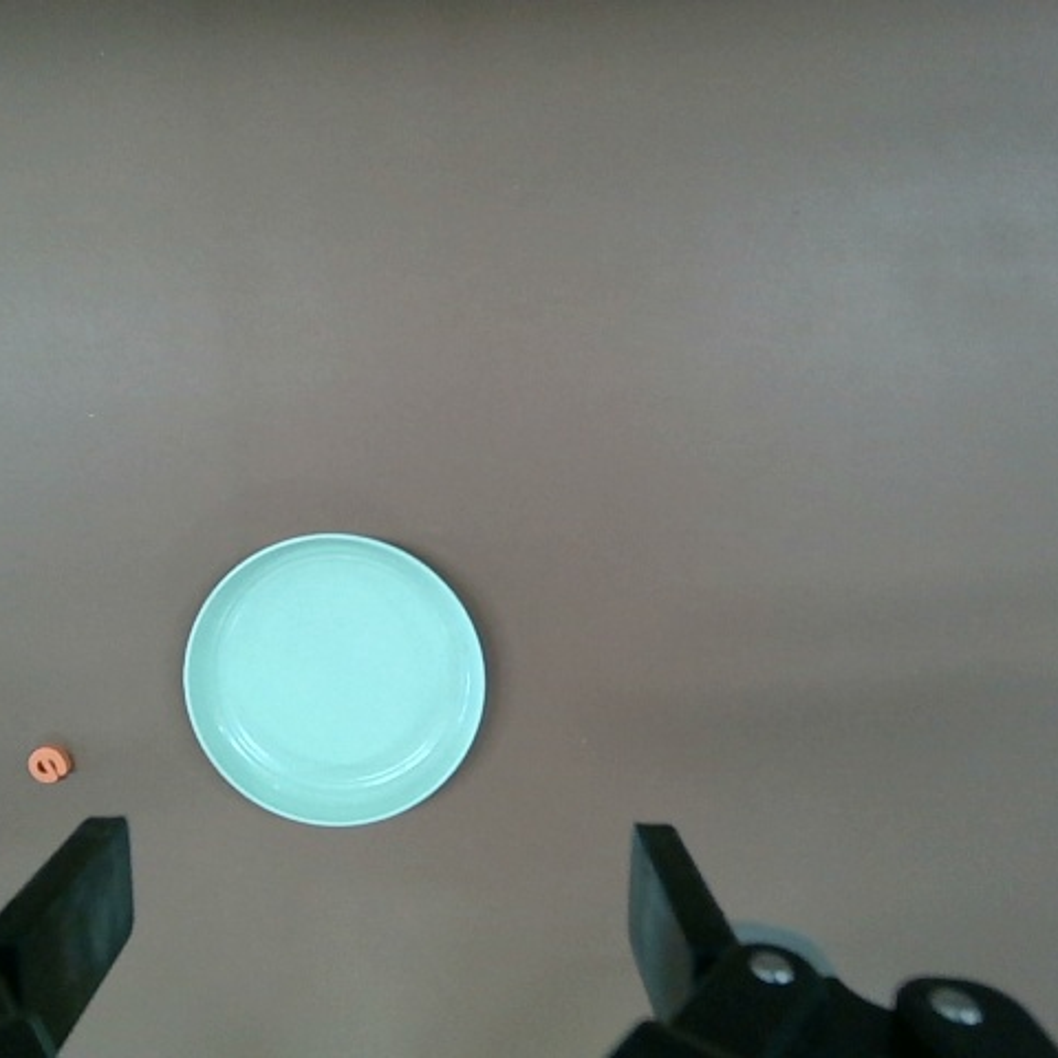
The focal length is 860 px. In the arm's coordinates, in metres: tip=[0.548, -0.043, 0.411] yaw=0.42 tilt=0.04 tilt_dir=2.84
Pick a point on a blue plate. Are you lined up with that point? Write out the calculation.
Blue plate: pixel (333, 660)
Going straight down, the gripper lands at: (439, 565)
Offset right in the picture ≈ -0.072 m
Offset up in the picture ≈ -0.064 m
Picture right, in the arm's axes = (cos(yaw), sin(yaw)) = (cos(0.42), sin(0.42)) = (0.913, 0.408)
Picture up, in the arm's axes = (-sin(yaw), cos(yaw)) = (-0.408, 0.913)
Move = offset right × picture right + offset up × picture up = -0.072 × (0.913, 0.408) + (-0.064) × (-0.408, 0.913) = (-0.040, -0.088) m
Target = tip + move = (0.548, -0.043) + (-0.040, -0.088) = (0.508, -0.131) m
Distance to move = √((-0.040)² + (-0.088)²) = 0.097 m
Lined up (within 0.02 m)? 0.097 ≥ 0.02, so no
